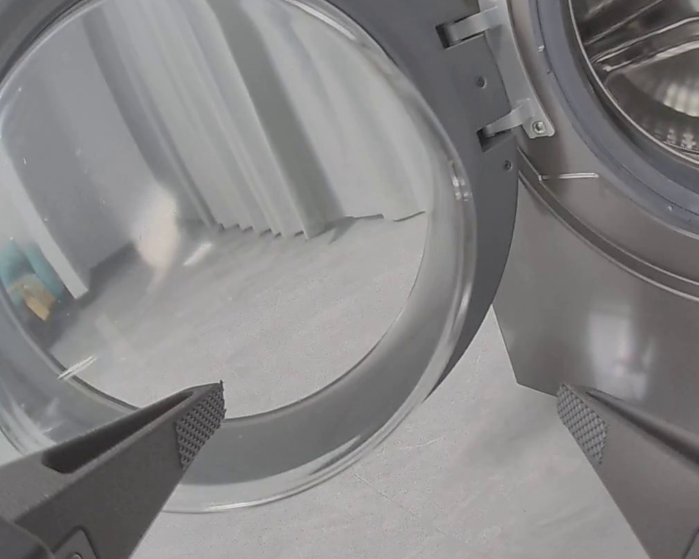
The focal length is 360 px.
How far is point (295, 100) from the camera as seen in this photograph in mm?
1171

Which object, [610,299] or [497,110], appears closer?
[497,110]

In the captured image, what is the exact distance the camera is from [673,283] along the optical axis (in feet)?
0.69

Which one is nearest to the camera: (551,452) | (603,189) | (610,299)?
(603,189)

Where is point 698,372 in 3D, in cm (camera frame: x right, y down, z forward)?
(32.2, 10.6, 25.2)

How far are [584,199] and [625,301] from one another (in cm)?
11.5

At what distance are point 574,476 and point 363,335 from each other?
1.768ft

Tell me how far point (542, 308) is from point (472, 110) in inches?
9.50

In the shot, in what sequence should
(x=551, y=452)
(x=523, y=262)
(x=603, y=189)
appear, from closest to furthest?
(x=603, y=189)
(x=523, y=262)
(x=551, y=452)

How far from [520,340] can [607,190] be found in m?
0.25

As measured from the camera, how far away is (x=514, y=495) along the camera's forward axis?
0.41 meters

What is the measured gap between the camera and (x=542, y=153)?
22.9cm

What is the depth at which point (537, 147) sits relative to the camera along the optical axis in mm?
230

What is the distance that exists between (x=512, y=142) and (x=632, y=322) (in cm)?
20.9

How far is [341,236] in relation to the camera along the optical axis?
4.588 feet

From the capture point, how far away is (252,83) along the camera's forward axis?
1091mm

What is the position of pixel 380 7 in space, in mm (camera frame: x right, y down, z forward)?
(15, -151, 164)

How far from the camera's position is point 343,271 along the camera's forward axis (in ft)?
3.80

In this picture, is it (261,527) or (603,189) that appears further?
(261,527)

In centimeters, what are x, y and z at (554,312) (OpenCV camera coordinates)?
(21.1, 4.1, 34.6)

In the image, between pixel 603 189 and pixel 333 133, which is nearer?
pixel 603 189

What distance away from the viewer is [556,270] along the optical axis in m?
0.31

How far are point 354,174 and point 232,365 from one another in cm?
71.9
